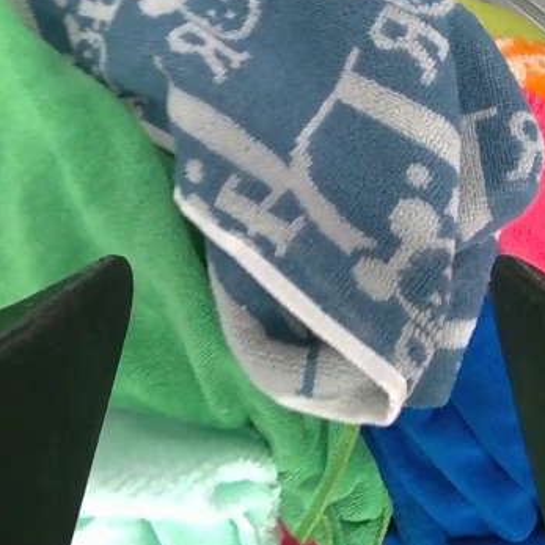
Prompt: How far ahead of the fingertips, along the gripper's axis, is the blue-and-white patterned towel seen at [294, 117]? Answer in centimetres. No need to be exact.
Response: 5 centimetres

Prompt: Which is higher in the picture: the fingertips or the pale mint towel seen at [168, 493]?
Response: the fingertips

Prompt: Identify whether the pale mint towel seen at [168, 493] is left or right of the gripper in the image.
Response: left

